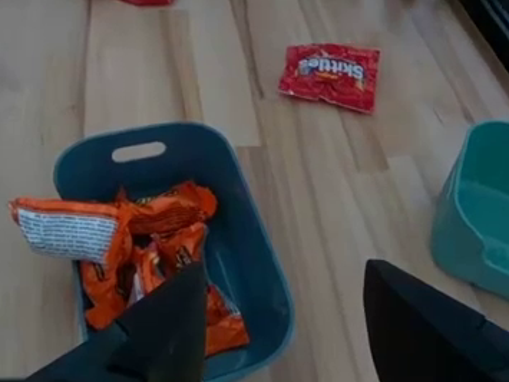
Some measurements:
Does the width of the red candy @ (330,69) exceed 10 cm?
(A) No
(B) Yes
Answer: (A) No
